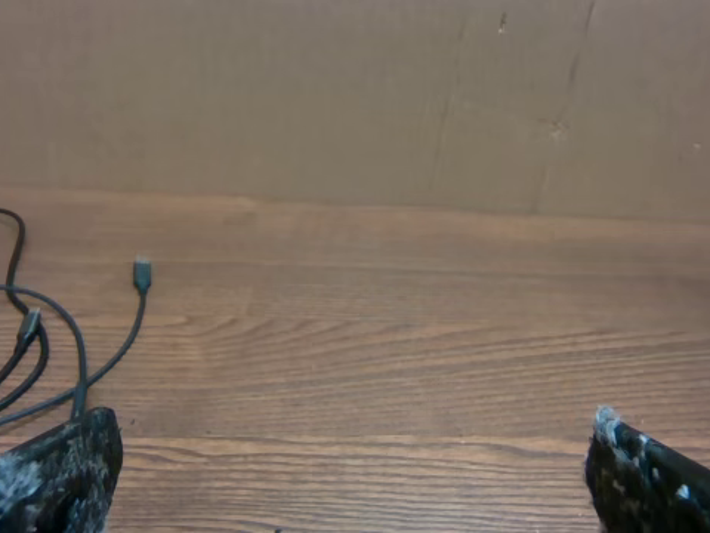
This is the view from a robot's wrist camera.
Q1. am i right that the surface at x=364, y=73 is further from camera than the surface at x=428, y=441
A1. yes

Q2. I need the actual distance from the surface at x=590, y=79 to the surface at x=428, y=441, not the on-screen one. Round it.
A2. 48 cm

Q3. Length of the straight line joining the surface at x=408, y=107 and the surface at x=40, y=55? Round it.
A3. 40 cm

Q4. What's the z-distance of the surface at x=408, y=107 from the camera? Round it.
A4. 56 cm

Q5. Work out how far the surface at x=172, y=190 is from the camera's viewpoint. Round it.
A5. 59 cm

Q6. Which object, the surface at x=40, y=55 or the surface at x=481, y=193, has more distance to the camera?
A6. the surface at x=481, y=193

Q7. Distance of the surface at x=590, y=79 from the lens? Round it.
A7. 56 cm

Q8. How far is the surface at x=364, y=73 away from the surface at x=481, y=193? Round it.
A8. 21 cm

